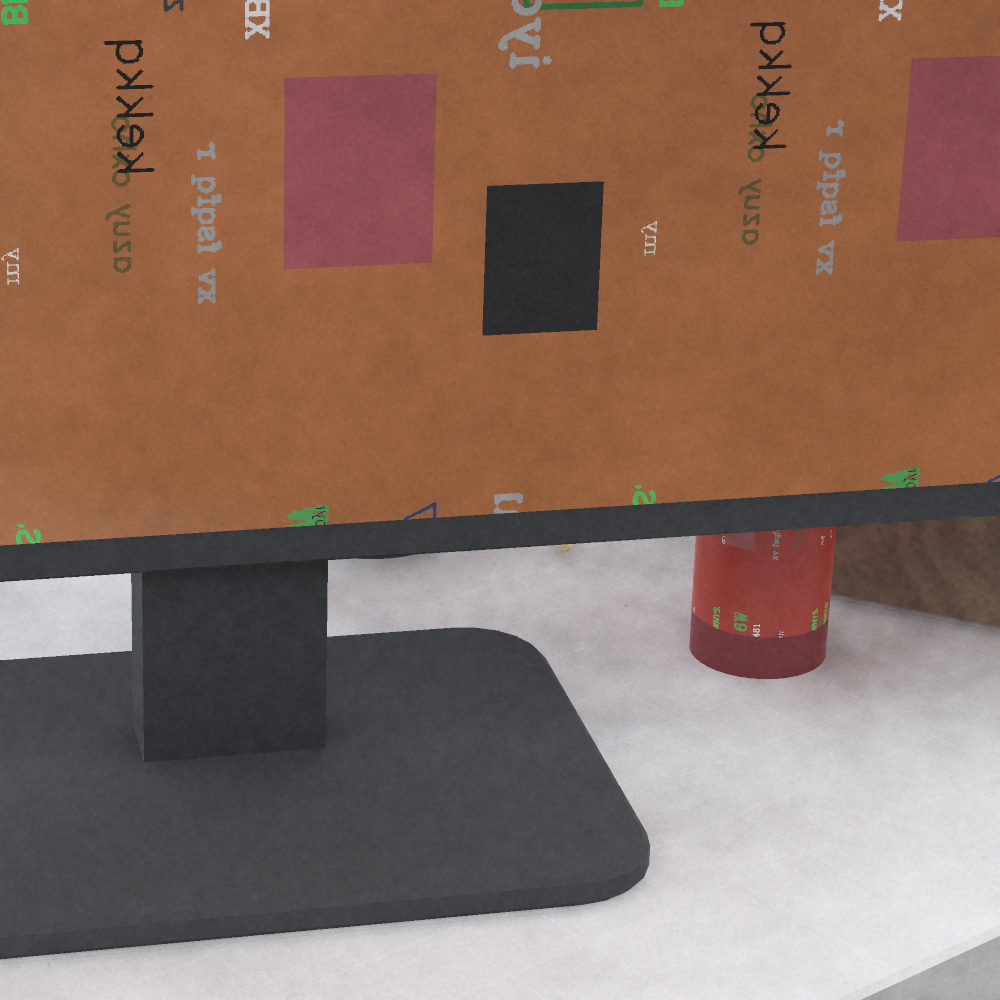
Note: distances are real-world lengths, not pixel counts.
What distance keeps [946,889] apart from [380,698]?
190mm

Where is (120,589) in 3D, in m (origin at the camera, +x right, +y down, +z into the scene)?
(-0.130, 0.031, 1.088)

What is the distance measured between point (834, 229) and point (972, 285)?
49 mm

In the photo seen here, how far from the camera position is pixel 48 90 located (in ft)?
2.802

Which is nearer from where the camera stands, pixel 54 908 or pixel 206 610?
pixel 54 908

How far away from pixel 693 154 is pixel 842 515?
0.418 feet

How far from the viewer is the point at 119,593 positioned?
1.085 meters

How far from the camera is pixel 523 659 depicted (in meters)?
1.024

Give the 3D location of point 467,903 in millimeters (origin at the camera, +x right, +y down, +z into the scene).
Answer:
(-9, 113, 888)

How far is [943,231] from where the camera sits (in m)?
0.933

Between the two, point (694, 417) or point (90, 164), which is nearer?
point (90, 164)

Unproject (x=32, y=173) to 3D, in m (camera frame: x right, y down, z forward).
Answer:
(-0.127, -0.088, 0.862)

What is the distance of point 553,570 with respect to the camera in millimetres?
1114

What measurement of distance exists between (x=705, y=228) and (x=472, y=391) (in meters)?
0.082

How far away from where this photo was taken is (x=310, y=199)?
883 millimetres

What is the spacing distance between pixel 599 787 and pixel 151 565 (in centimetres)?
14.9

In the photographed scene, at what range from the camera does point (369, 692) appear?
0.998 m

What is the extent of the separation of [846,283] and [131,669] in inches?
10.19

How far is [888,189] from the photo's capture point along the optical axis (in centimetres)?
92.4

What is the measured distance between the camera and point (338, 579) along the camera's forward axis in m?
1.101
